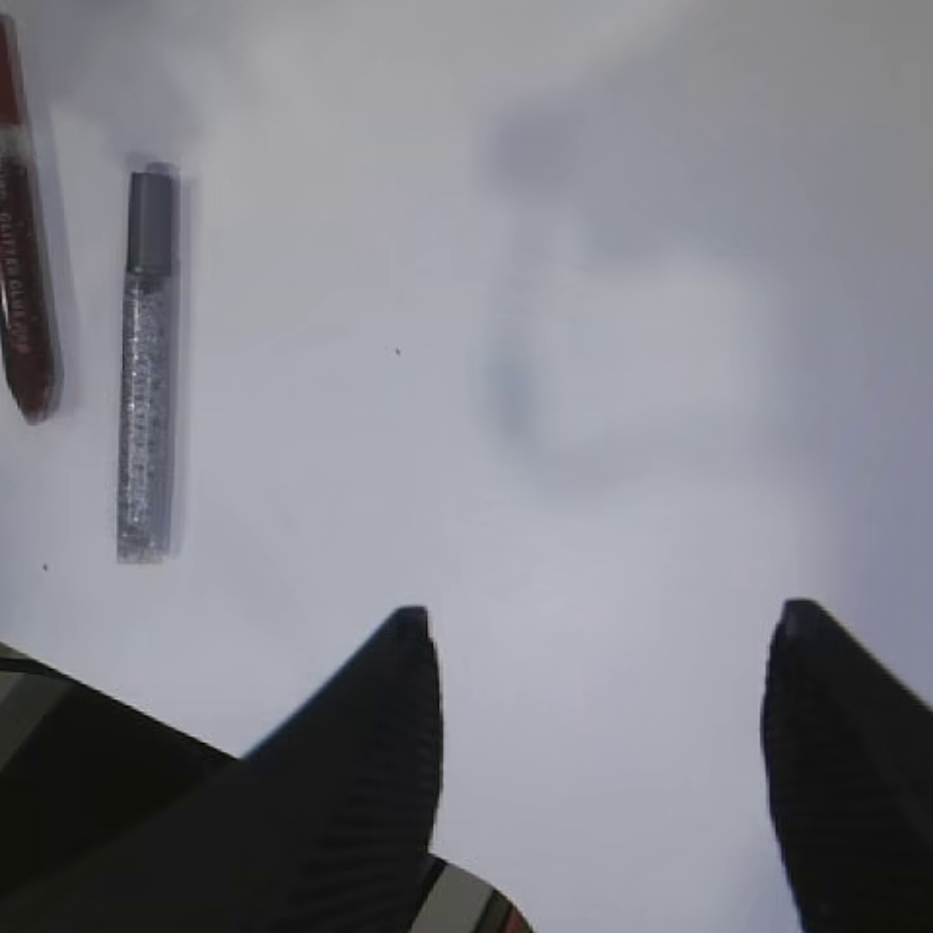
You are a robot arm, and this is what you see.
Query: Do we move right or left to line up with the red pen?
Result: left
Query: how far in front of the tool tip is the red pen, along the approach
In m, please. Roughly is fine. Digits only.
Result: 0.22
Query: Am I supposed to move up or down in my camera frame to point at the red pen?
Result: up
